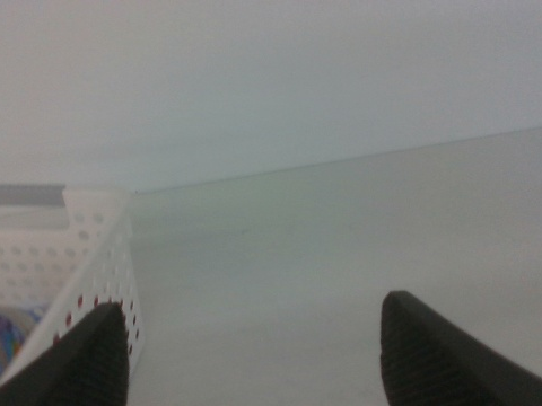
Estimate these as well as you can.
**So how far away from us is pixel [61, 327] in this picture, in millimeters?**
266mm

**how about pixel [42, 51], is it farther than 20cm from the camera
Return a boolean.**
True

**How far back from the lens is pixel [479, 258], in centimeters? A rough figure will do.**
51cm

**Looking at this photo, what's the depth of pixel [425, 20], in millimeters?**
590mm

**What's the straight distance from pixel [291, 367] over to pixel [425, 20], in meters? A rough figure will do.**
0.41m

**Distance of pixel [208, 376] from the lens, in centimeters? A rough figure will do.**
41cm

